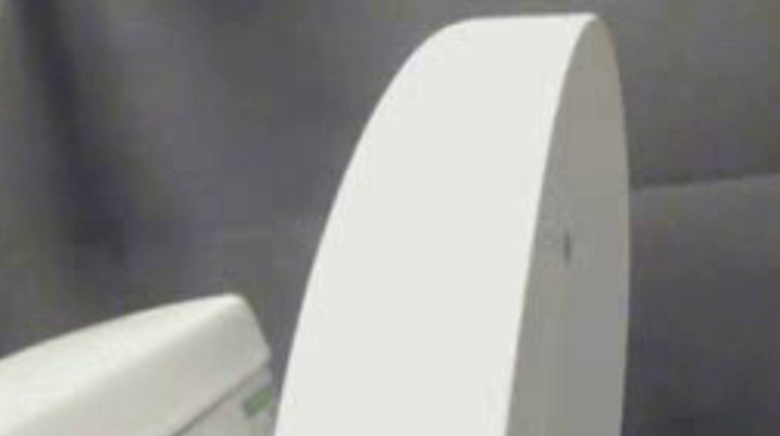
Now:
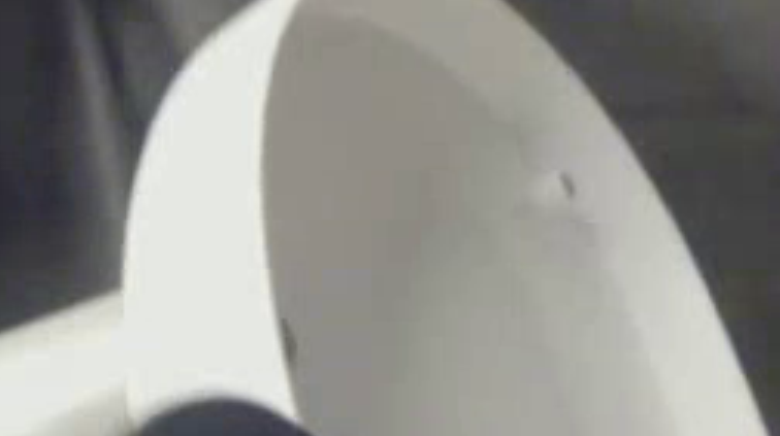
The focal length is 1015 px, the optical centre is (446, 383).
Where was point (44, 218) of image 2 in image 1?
out of view
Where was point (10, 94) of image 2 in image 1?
out of view
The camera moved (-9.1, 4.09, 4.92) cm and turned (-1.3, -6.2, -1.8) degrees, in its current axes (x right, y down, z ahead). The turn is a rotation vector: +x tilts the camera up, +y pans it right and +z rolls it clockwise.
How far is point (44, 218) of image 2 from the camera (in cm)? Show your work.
Match in image 1: out of view, so can't triangulate
Depth ≈ 53.5 cm
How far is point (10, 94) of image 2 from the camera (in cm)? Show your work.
Match in image 1: out of view, so can't triangulate
Depth ≈ 51.5 cm
